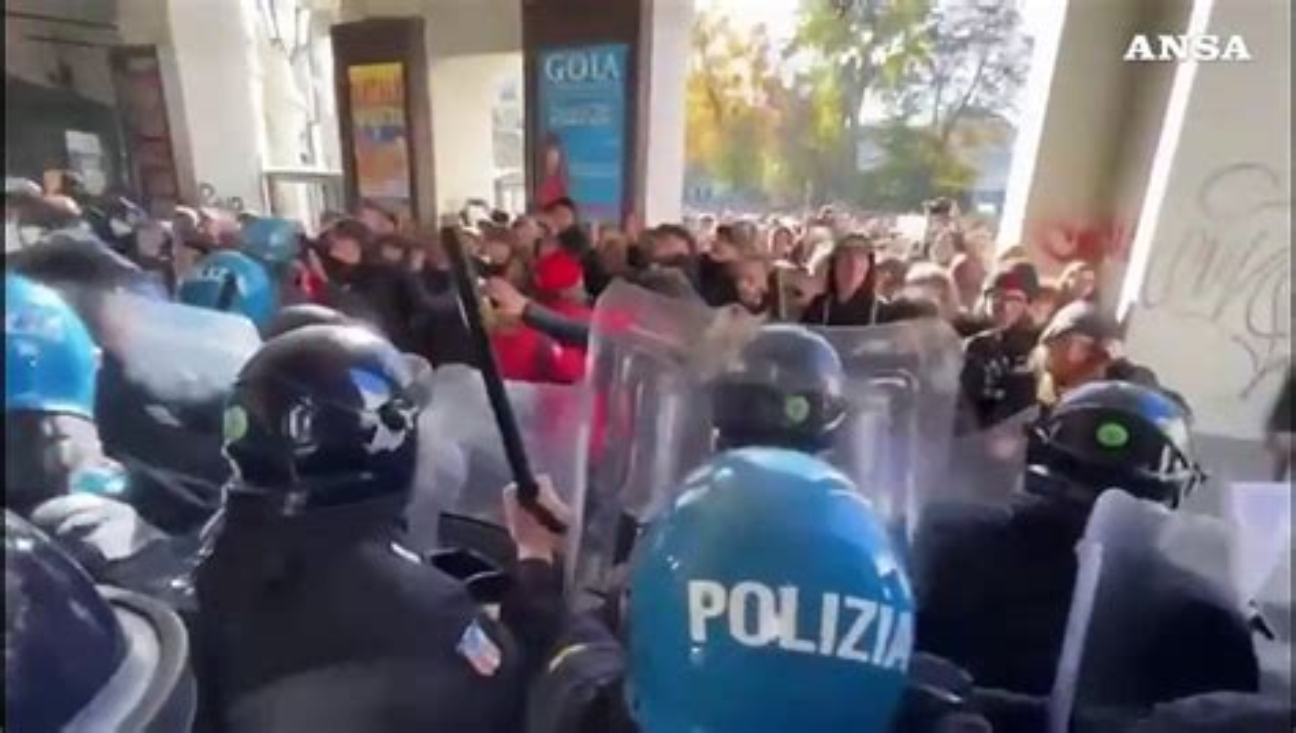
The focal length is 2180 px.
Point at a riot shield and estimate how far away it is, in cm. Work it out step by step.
Location: (679, 417)
Edges: (594, 430), (955, 392)
Span in the image = sqrt((955 - 594)**2 + (430 - 392)**2) = 363 px
Actual span ~ 57.1 cm
Depth = focal length * actual span / span in the image = 2180 * 57.1 / 363 = 342.9 cm
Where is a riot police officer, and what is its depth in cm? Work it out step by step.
Location: (1037, 556)
Edges: (958, 663), (1190, 422)
Span in the image = sqrt((1190 - 958)**2 + (663 - 422)**2) = 335 px
Actual span ~ 51.7 cm
Depth = focal length * actual span / span in the image = 2180 * 51.7 / 335 = 336.4 cm
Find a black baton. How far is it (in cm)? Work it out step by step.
Location: (496, 381)
Edges: (444, 228), (548, 529)
Span in the image = sqrt((548 - 444)**2 + (529 - 228)**2) = 318 px
Actual span ~ 51.9 cm
Depth = focal length * actual span / span in the image = 2180 * 51.9 / 318 = 355.8 cm
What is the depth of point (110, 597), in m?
3.622
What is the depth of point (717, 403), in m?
3.383
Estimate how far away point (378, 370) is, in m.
3.470
